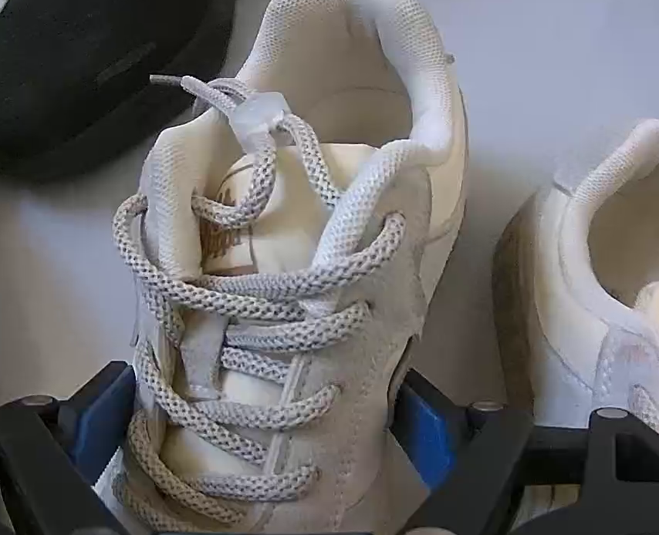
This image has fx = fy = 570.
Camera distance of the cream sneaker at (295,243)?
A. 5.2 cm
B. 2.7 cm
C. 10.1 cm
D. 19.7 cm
C
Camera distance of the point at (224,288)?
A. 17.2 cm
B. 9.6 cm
B
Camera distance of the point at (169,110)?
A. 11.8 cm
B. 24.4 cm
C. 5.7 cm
B
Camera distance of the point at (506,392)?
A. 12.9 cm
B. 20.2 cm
B
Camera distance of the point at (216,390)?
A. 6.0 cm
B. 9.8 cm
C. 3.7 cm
B
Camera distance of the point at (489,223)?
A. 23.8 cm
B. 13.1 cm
A
